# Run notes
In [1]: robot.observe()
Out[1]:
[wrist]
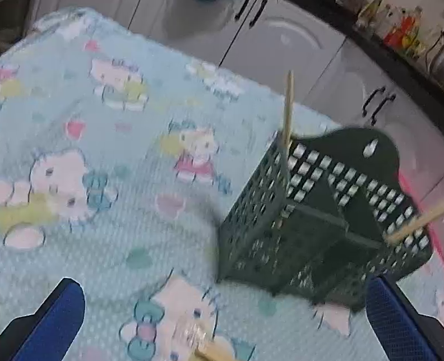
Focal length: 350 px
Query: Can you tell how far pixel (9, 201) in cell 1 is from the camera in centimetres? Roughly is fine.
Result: 25 cm
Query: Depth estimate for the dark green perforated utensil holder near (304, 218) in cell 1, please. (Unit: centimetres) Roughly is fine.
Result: 25 cm
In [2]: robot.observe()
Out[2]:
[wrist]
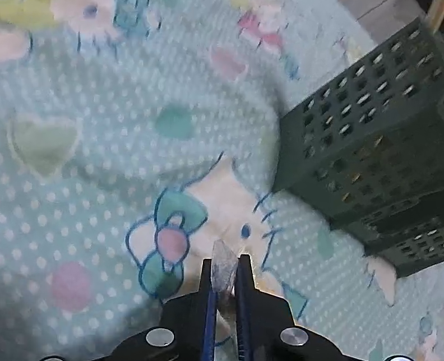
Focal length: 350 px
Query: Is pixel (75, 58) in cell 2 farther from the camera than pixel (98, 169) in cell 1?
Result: no
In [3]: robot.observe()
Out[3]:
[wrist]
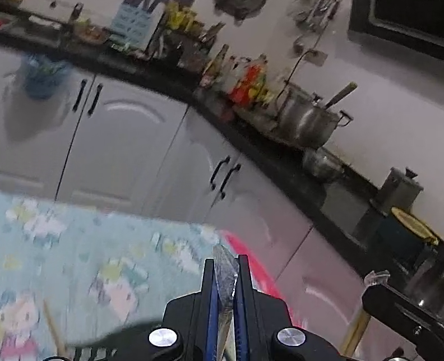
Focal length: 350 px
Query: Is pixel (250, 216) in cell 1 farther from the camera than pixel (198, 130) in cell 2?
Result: yes
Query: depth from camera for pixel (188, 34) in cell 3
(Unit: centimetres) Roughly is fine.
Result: 170 cm
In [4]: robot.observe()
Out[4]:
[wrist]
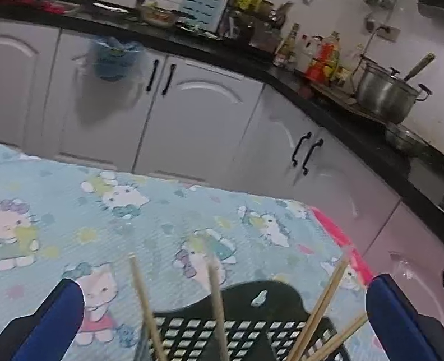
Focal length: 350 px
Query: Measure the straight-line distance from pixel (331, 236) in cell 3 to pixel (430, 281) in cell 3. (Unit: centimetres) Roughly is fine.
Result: 29 cm
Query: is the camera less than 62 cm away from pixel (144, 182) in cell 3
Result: no
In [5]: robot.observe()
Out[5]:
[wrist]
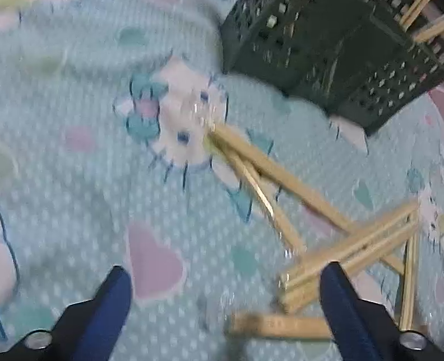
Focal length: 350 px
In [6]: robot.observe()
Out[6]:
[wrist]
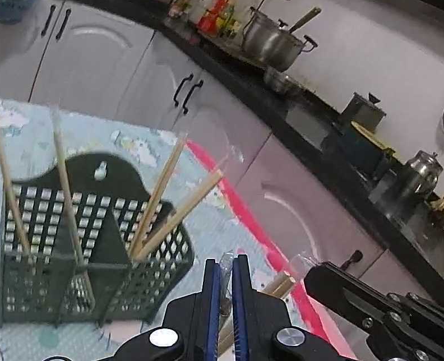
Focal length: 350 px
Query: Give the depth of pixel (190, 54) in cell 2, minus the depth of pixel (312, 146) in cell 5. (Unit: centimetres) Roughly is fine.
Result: -6 cm
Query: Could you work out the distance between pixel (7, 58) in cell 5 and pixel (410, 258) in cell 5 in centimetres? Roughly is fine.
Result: 32 cm
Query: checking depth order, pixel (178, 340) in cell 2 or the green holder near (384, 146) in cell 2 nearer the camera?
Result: pixel (178, 340) in cell 2
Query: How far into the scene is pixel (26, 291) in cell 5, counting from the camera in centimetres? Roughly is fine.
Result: 11 cm
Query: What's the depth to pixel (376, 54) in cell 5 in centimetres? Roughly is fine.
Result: 24 cm
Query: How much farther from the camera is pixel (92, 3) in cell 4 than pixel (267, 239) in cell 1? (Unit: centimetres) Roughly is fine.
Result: 117 cm
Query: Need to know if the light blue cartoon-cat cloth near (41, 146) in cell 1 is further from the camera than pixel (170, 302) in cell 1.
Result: yes
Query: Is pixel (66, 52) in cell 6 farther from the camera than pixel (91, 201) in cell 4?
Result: yes
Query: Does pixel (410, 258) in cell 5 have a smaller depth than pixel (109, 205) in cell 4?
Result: yes
